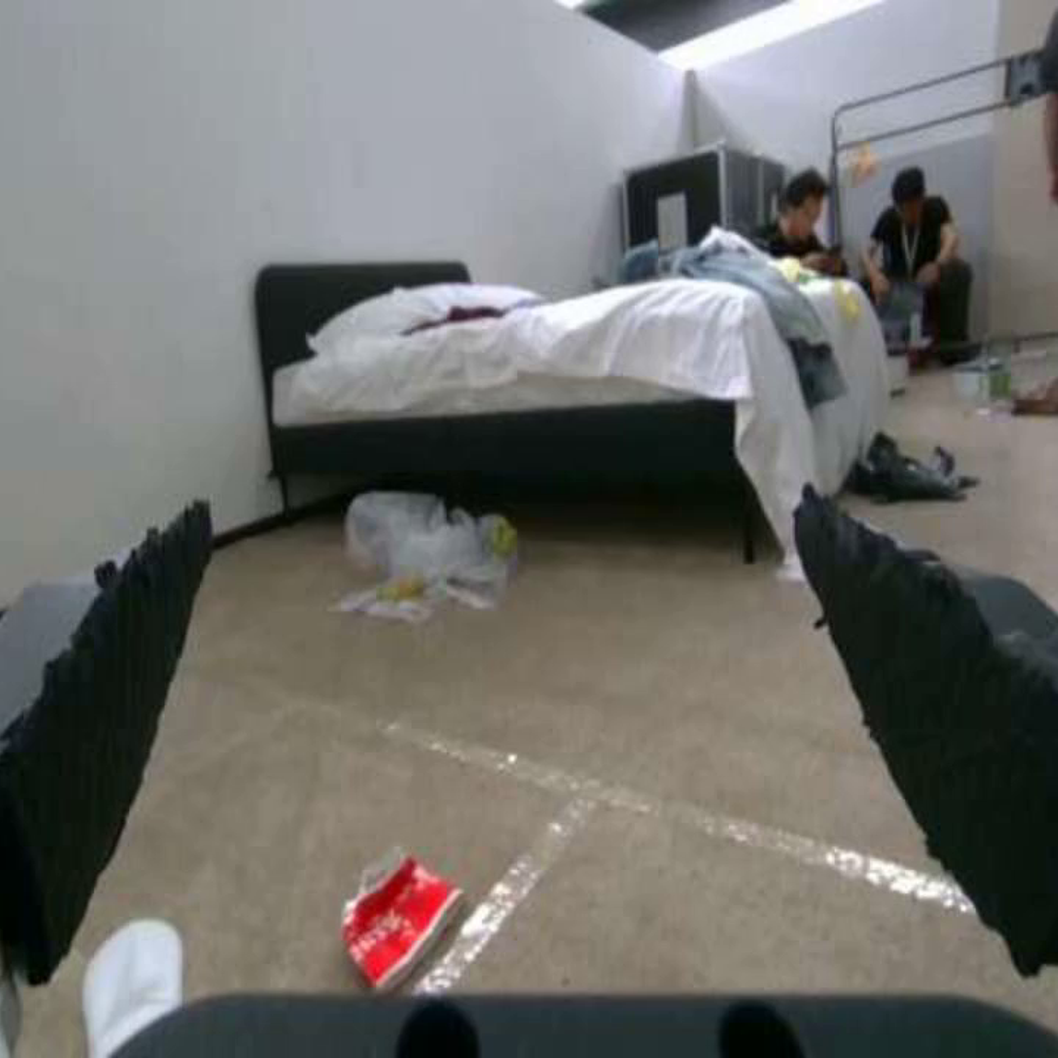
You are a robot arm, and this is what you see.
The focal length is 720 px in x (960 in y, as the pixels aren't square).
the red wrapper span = 147 millimetres
